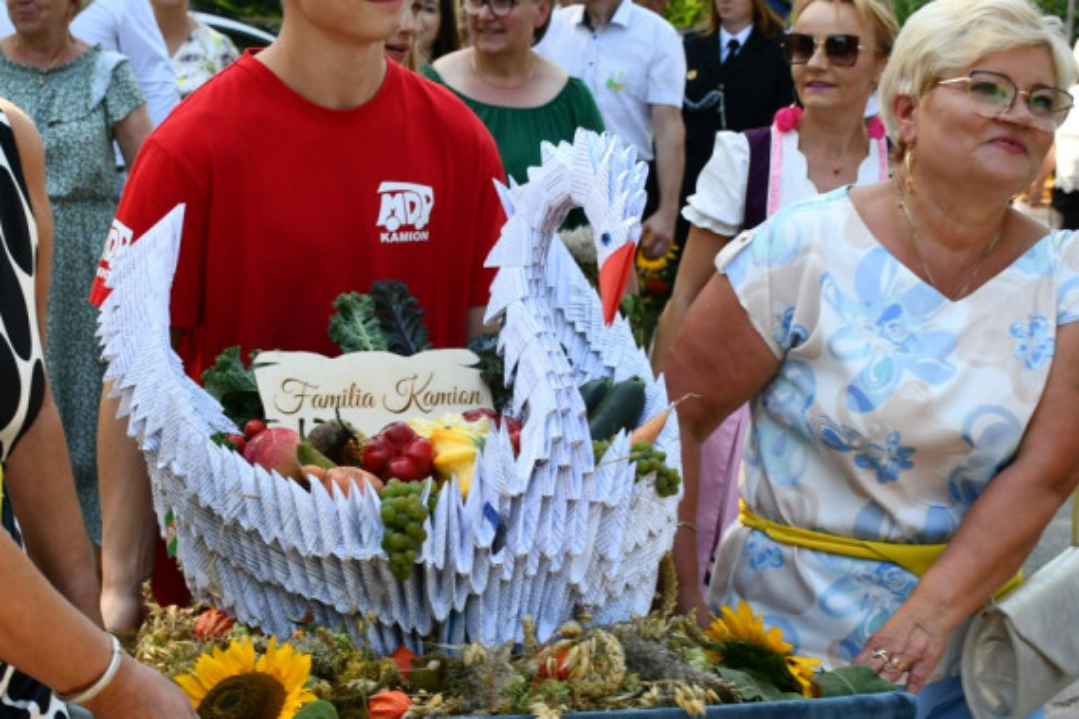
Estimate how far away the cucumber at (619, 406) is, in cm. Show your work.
Endpoints: (608, 377), (608, 442)
True size ≈ 9.0 cm
Size in pixels = 442 - 377 = 65 px
Focal length ≈ 2180 px
Distance = focal length × true size / size in pixels = 2180 × 9.0 / 65 = 301.8 cm
